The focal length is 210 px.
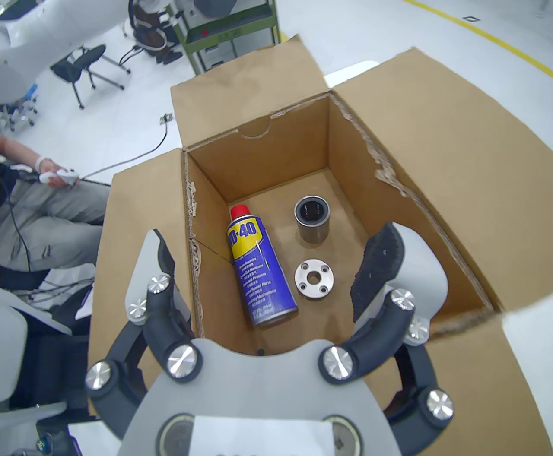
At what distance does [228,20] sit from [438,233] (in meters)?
1.733

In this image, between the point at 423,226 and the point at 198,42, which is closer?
the point at 423,226

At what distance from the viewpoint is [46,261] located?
2.025ft

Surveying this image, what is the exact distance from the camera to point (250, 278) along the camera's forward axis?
285 millimetres

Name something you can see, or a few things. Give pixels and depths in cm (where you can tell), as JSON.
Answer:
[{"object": "round metal flange", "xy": [315, 279], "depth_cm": 31.5}, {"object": "upright metal cylinder", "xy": [312, 220]}]

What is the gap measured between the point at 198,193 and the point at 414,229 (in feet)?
0.866

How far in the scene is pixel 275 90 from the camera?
11.67 inches

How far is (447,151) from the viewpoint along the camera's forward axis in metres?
0.188

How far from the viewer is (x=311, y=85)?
0.289m

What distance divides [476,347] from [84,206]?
3.287ft

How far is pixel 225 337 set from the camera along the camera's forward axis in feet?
0.710

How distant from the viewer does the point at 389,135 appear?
0.710 ft

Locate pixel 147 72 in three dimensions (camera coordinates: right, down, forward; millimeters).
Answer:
(-1384, -1696, 2255)

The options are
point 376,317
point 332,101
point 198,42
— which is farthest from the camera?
point 198,42

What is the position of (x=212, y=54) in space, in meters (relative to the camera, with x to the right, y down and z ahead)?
(-0.430, -1.277, 1.523)

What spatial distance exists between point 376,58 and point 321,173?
6.224ft

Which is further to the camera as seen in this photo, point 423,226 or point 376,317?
point 423,226

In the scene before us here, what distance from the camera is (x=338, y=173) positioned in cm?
36.3
